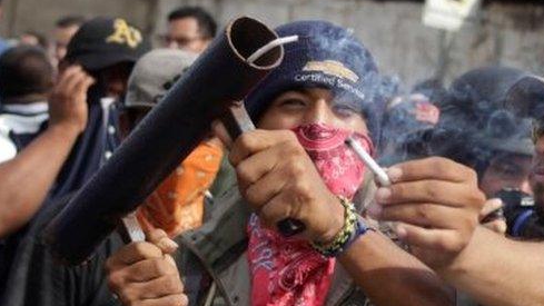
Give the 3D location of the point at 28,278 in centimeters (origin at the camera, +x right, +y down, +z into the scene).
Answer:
(-64, 33, 355)

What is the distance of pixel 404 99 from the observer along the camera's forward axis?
3.98 metres

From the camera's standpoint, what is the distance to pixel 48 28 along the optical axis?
1932 centimetres

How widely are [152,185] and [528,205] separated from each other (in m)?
1.54

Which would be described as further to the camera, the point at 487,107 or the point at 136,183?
the point at 487,107

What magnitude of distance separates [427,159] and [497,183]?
2.02 m

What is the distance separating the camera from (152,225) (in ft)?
11.7

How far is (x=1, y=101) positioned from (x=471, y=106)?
2.21 metres

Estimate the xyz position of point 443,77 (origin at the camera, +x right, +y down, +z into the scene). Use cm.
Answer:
(161, -71, 1293)

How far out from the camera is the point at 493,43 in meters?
12.9

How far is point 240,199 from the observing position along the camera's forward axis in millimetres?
2875

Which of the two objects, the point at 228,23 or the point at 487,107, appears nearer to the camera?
the point at 228,23

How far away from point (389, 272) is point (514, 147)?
69.5 inches

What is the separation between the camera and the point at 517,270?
2.13 m

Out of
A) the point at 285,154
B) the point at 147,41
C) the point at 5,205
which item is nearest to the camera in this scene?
the point at 285,154

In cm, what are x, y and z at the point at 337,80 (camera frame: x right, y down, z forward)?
(13, -14, 271)

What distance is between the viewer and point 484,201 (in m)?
2.12

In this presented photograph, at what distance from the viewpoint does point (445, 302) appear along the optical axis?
2253 millimetres

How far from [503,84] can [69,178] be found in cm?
141

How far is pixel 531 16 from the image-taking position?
41.2ft

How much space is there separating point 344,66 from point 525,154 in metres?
1.32

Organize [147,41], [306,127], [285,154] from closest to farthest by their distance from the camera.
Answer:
[285,154] → [306,127] → [147,41]

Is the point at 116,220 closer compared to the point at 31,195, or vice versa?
the point at 116,220
